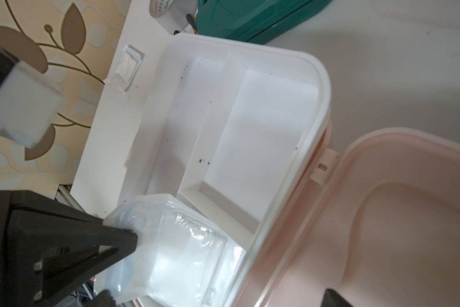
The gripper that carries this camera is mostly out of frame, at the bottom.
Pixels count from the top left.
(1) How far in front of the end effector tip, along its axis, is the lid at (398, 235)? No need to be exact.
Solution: 4 centimeters
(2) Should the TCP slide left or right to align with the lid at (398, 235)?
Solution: right
